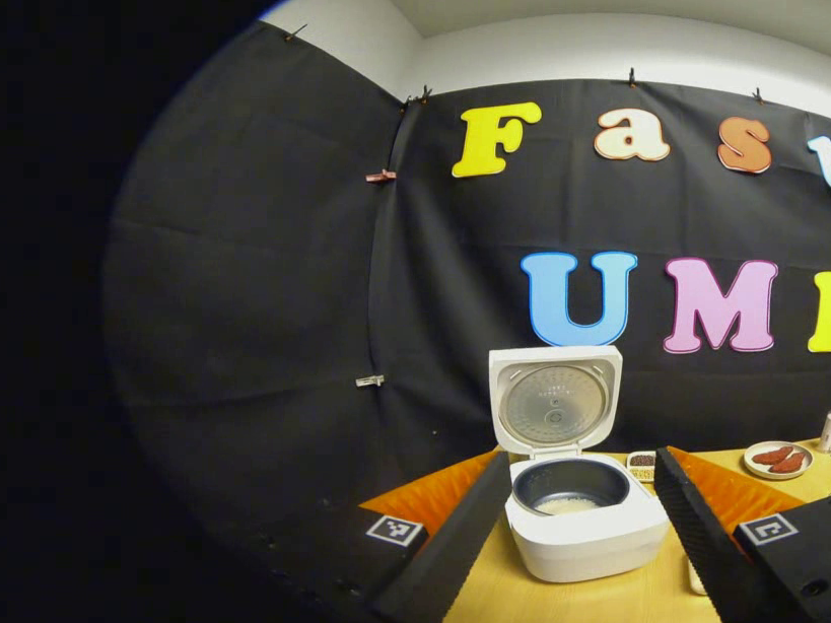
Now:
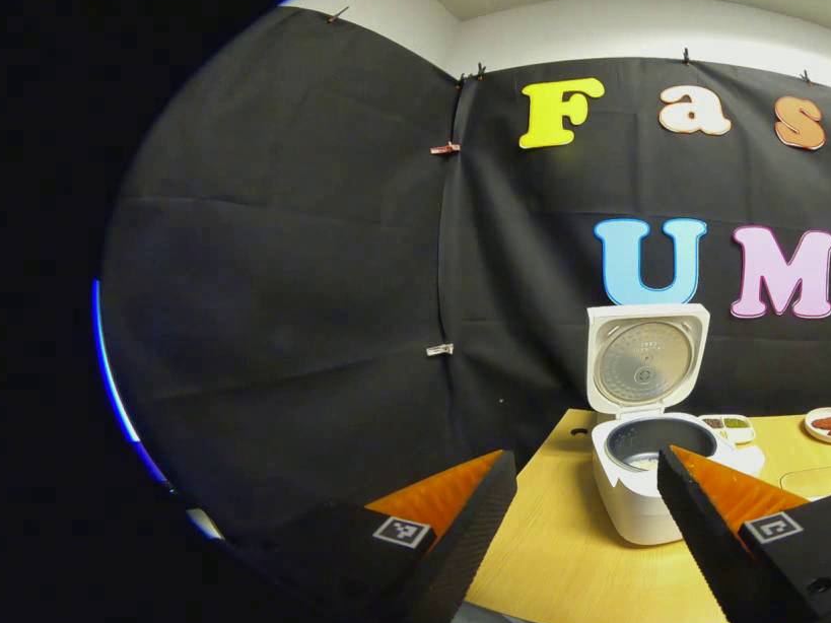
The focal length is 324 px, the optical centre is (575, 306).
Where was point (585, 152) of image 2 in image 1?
[517, 181]
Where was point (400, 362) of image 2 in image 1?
[330, 392]
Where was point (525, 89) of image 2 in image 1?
[464, 114]
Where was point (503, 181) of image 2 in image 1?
[435, 211]
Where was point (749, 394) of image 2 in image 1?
[683, 429]
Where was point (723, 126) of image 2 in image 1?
[662, 151]
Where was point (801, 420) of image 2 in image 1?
[740, 455]
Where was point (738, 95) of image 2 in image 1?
[681, 118]
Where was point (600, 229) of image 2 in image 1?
[527, 263]
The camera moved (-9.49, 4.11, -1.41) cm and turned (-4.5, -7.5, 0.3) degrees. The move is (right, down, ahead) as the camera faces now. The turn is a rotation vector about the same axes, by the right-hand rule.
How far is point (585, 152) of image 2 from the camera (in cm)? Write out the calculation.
In image 1: (517, 181)
Lens distortion: too large to triangulate
Depth ≈ 91.1 cm
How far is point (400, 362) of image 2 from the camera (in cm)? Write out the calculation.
In image 1: (330, 392)
Lens distortion: too large to triangulate
Depth ≈ 82.6 cm
